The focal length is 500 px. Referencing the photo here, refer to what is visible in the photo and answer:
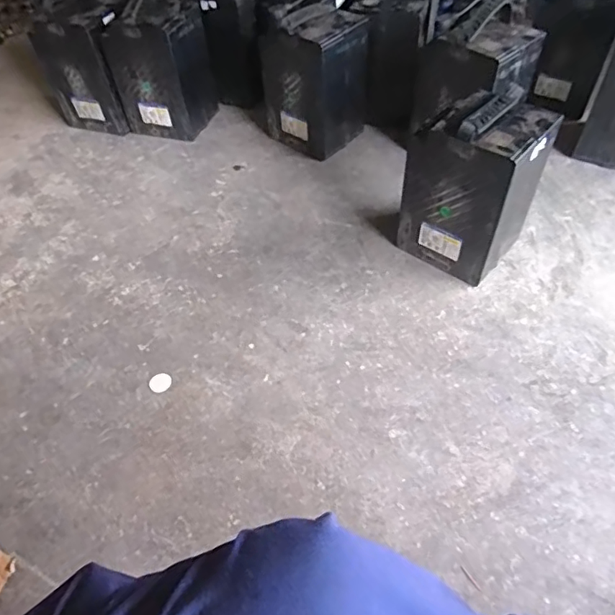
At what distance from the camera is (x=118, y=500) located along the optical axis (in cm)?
67.8

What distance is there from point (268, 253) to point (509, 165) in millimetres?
460

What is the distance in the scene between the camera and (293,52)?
1004 mm

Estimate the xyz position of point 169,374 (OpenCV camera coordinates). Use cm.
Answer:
(-22.1, 10.8, 80.2)

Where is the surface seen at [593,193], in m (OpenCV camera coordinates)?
(0.588, -0.235, 1.029)

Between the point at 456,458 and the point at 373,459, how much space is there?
11.6 cm

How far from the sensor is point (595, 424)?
71.4 centimetres

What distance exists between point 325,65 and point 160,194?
0.44 m

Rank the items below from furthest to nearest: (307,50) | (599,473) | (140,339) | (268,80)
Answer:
(268,80), (307,50), (140,339), (599,473)

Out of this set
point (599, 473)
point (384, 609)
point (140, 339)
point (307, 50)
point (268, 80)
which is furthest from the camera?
point (268, 80)

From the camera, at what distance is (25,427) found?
29.54 inches

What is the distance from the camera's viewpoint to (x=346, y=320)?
0.86 m

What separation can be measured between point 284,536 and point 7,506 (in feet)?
1.80

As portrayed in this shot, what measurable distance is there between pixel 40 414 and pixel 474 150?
2.496ft

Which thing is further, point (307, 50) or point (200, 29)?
point (200, 29)

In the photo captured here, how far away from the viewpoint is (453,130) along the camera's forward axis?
73.6 cm

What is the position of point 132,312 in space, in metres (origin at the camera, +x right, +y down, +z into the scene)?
(-0.314, 0.010, 0.894)

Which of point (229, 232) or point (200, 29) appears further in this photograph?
point (200, 29)

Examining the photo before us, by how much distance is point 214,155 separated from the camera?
119.0 cm

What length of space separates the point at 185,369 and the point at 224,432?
0.444 ft

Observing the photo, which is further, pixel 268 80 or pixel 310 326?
pixel 268 80

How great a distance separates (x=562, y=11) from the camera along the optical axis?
106.1 cm

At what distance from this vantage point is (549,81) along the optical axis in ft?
3.84
